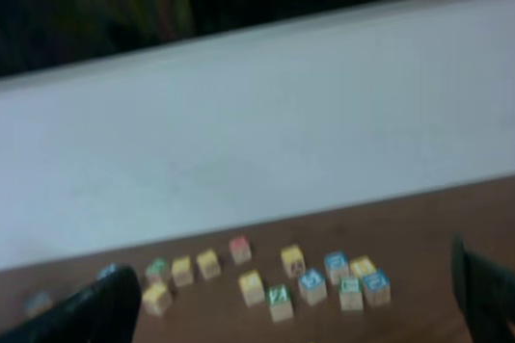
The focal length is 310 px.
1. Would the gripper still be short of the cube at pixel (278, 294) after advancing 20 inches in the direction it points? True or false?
false
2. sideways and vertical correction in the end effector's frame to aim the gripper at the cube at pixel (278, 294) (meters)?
The gripper should go 0.015 meters to the left and 0.270 meters down.
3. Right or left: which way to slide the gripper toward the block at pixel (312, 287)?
The answer is right.
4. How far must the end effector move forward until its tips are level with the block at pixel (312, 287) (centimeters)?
26.3 centimeters forward.
